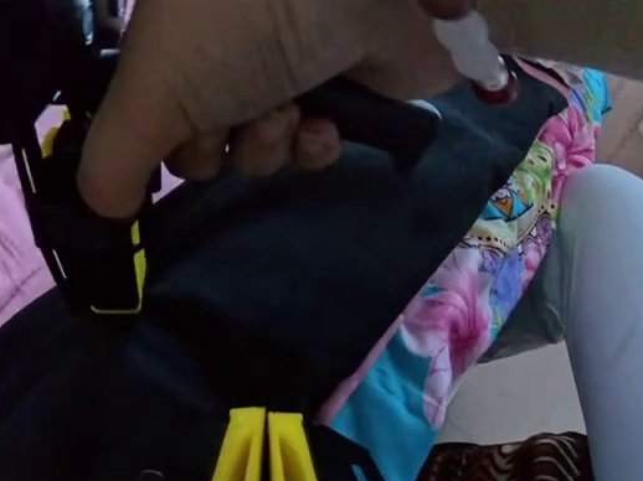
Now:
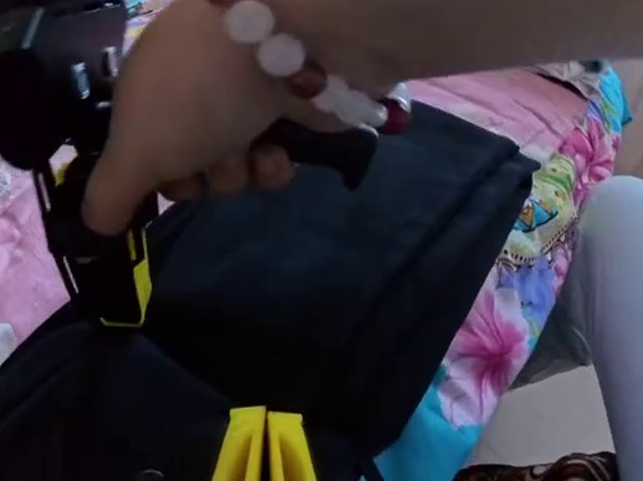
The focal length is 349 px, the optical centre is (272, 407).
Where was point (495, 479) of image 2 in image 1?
[463, 457]
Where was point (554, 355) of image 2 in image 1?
[524, 329]
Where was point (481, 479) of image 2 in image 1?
[448, 456]
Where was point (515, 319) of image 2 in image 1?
[484, 305]
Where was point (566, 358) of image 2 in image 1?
[537, 334]
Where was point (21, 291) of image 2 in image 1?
out of view
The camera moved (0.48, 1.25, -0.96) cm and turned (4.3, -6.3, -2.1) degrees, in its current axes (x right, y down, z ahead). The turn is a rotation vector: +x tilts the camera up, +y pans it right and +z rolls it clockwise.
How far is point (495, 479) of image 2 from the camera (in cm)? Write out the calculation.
In image 1: (463, 457)
Lens distortion: too large to triangulate
Estimated depth ≈ 44.3 cm
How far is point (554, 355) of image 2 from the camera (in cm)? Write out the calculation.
In image 1: (524, 329)
Lens distortion: too large to triangulate
Estimated depth ≈ 50.0 cm
